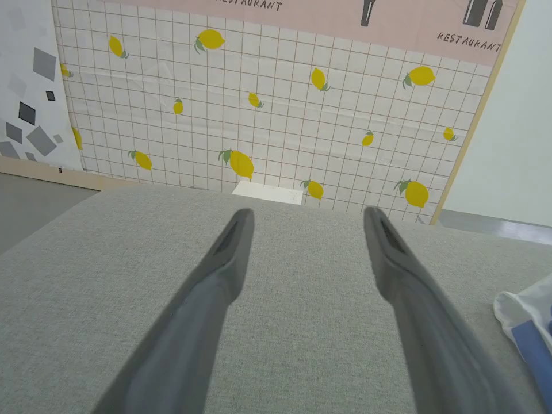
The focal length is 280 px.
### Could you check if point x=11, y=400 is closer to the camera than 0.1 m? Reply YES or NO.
NO

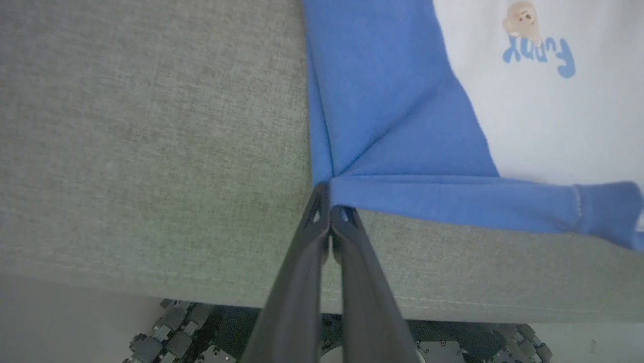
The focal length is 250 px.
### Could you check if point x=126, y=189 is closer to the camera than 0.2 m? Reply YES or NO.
YES

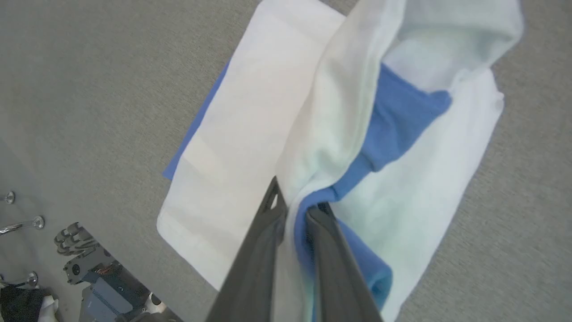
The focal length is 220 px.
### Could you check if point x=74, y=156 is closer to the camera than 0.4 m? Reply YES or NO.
YES

